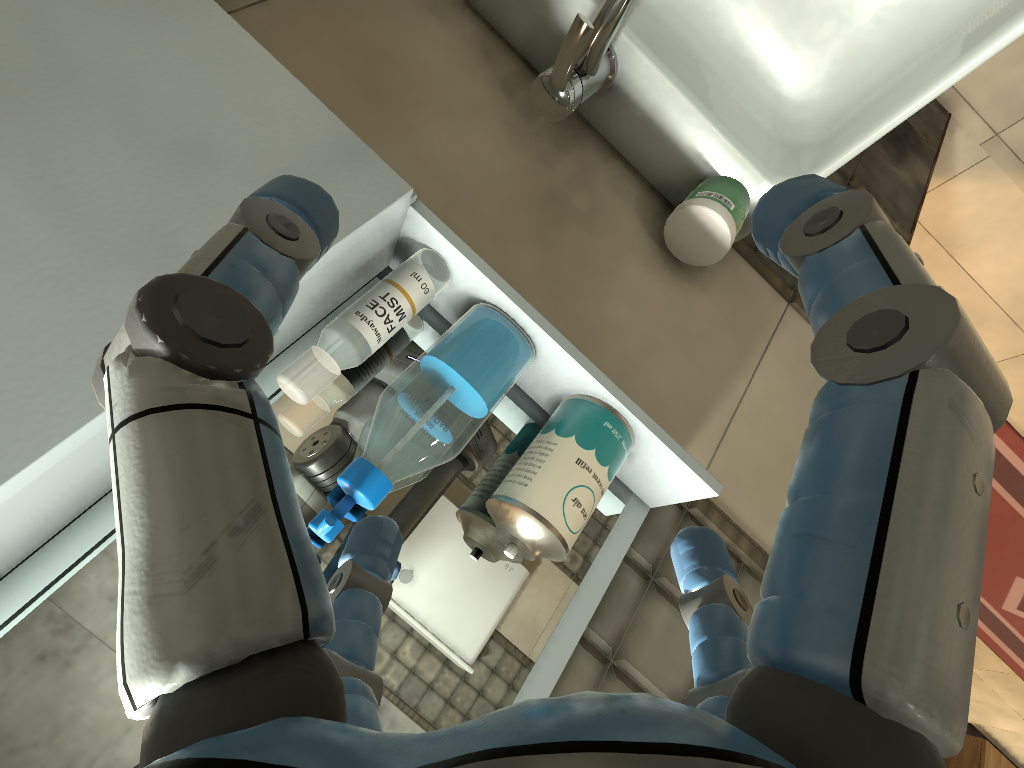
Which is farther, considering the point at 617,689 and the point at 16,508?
the point at 617,689

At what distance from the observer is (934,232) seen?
1211 millimetres

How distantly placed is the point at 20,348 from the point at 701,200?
0.517m

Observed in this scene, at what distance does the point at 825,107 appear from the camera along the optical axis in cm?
50.9

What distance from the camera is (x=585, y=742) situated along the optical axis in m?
0.029

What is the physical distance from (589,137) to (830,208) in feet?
1.859

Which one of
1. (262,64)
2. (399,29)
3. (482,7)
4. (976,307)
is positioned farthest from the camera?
(976,307)

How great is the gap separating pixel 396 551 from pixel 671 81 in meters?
0.540

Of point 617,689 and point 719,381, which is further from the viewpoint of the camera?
point 719,381

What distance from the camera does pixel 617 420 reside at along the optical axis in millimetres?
361

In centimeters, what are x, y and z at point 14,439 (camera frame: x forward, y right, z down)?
(20.4, -20.0, 2.2)

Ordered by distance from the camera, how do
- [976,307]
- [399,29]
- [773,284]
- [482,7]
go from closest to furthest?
[399,29], [482,7], [773,284], [976,307]

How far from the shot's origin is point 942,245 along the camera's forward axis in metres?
1.220

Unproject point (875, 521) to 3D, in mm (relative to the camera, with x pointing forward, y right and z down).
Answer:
(45, 32, 12)

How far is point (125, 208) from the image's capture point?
24.9cm

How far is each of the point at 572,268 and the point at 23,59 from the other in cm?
39.9

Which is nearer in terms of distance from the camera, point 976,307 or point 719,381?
point 719,381

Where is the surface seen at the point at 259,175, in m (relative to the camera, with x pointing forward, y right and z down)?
(0.283, -0.140, -0.116)

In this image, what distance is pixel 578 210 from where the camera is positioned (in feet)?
1.760

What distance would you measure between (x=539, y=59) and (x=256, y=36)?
0.289m

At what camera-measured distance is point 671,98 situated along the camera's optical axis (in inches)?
20.37

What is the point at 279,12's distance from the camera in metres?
0.468

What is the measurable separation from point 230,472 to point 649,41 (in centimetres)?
60.2
